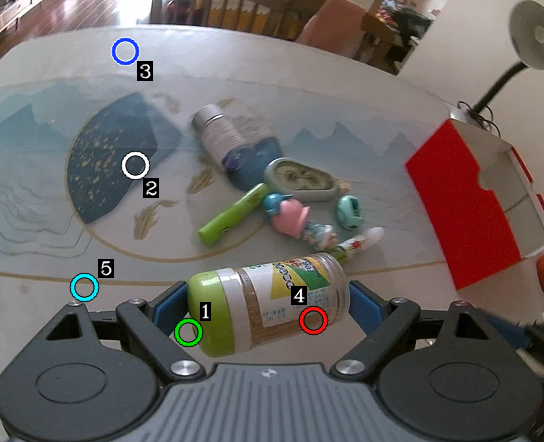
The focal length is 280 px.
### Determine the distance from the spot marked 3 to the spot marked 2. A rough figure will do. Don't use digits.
two hundred forty-eight millimetres

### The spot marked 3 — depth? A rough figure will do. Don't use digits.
three hundred thirty-nine millimetres

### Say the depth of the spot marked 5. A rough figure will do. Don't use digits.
one hundred eighty-six millimetres

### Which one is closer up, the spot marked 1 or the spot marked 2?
the spot marked 1

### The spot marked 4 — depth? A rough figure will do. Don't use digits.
one hundred twenty-six millimetres

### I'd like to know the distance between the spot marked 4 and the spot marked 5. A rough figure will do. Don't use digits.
one hundred eighty-three millimetres

